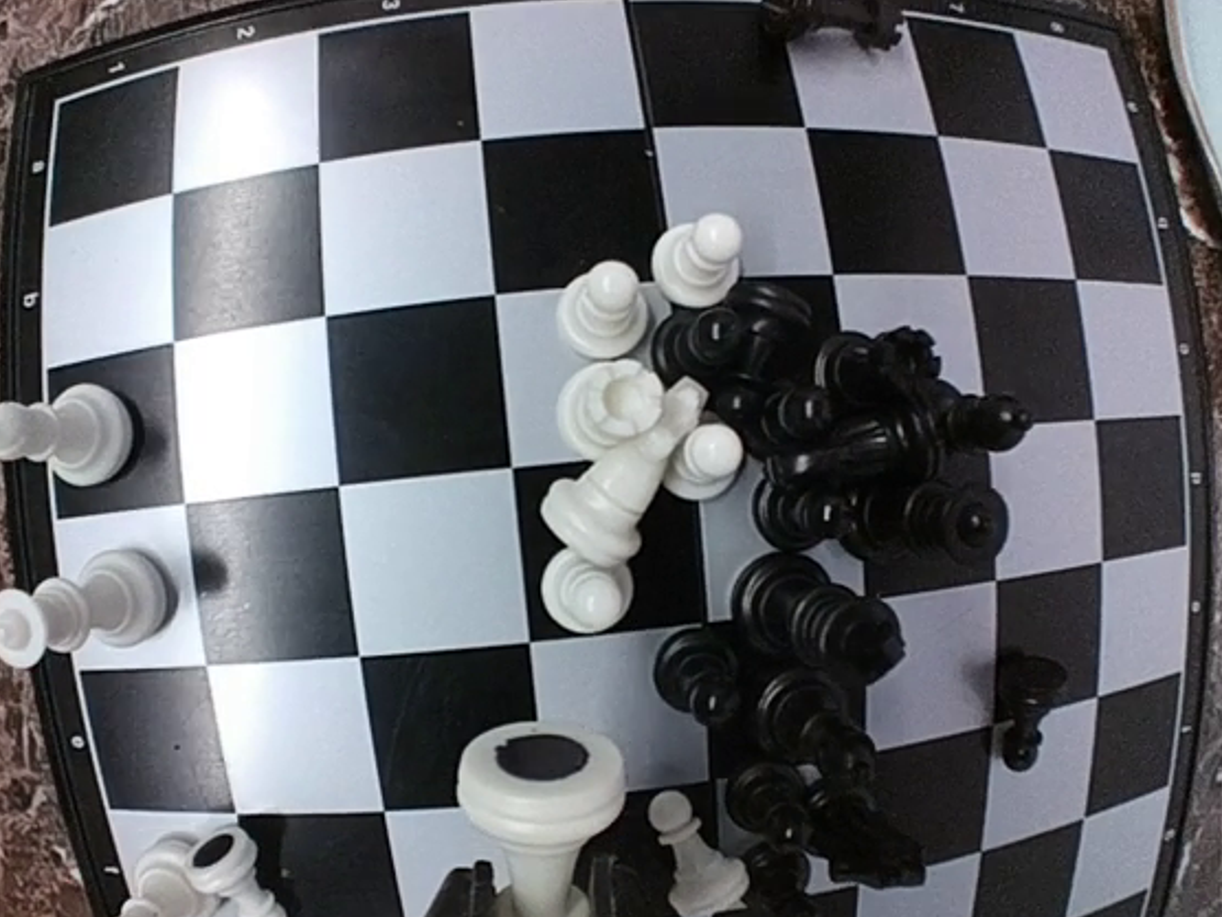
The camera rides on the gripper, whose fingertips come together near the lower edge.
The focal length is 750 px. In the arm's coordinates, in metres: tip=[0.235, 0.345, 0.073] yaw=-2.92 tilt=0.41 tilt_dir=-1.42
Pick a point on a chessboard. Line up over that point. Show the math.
Chessboard: at (302, 218)
Spot straight below the gripper: (534, 782)
Error right in the picture ≈ -0.044 m
Error up in the picture ≈ 0.107 m
Picture right, in the arm's axes = (cos(yaw), sin(yaw)) = (cos(-2.92), sin(-2.92)) = (-0.976, -0.220)
Picture up, in the arm's axes = (-sin(yaw), cos(yaw)) = (0.220, -0.976)
Move = error right × picture right + error up × picture up = -0.044 × (-0.976, -0.220) + 0.107 × (0.220, -0.976) = (0.066, -0.095) m
Target = tip + move = (0.235, 0.345) + (0.066, -0.095) = (0.301, 0.250) m
Distance to move = √(0.066² + (-0.095)²) = 0.116 m
Lined up already (within 0.02 m)? 0.116 ≥ 0.02, so no
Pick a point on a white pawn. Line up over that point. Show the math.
White pawn: at (115, 601)
Spot straight below the gripper: (534, 782)
Error right in the picture ≈ -0.076 m
Error up in the picture ≈ 0.036 m
Picture right, in the arm's axes = (cos(yaw), sin(yaw)) = (cos(-2.92), sin(-2.92)) = (-0.976, -0.220)
Picture up, in the arm's axes = (-sin(yaw), cos(yaw)) = (0.220, -0.976)
Move = error right × picture right + error up × picture up = -0.076 × (-0.976, -0.220) + 0.036 × (0.220, -0.976) = (0.082, -0.018) m
Target = tip + move = (0.235, 0.345) + (0.082, -0.018) = (0.317, 0.327) m
Distance to move = √(0.082² + (-0.018)²) = 0.084 m
Lined up already (within 0.02 m)? 0.084 ≥ 0.02, so no
